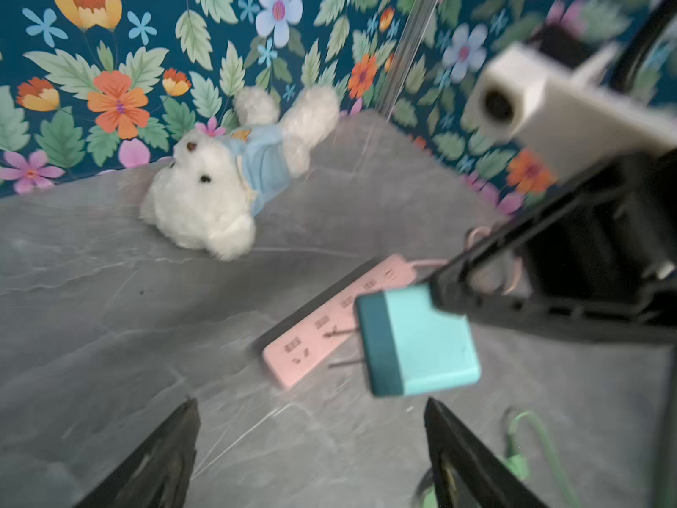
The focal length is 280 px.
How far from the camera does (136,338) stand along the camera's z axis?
0.904ft

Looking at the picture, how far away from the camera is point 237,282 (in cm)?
34.7

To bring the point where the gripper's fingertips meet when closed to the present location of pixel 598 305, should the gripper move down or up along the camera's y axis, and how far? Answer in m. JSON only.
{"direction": "up", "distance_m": 0.034}

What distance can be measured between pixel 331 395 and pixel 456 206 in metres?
0.455

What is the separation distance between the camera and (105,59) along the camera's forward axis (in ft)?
1.062

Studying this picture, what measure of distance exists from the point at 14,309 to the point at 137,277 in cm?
10.6

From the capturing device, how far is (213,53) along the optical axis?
40.5cm

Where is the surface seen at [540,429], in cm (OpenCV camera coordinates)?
(24.1, 19.8, 35.8)

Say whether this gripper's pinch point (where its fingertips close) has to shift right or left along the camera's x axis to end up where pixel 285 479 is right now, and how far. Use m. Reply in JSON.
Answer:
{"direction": "left", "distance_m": 0.041}

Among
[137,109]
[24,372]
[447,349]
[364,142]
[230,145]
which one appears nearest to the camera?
[447,349]

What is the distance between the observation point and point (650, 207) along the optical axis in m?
0.113

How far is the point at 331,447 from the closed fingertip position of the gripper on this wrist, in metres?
0.222

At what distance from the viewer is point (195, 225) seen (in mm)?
297

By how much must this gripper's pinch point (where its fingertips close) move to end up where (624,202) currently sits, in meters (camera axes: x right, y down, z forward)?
(0.114, -0.069, 0.020)

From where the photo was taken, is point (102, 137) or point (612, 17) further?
point (612, 17)

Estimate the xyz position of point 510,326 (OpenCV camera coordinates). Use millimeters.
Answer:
(68, 27, 119)

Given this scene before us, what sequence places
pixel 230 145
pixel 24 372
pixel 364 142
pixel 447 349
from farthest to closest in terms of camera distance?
pixel 364 142 → pixel 230 145 → pixel 24 372 → pixel 447 349

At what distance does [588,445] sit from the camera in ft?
1.200

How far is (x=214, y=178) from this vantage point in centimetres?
30.9

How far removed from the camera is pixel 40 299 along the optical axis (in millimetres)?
267

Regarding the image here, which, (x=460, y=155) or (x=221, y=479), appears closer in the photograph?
(x=221, y=479)

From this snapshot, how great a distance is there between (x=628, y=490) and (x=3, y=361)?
660mm

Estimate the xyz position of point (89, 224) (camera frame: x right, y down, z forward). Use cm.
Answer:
(-30.9, -3.4, 33.0)

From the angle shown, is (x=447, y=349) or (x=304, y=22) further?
(x=304, y=22)

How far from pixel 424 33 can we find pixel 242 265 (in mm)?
612

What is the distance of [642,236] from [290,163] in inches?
11.22
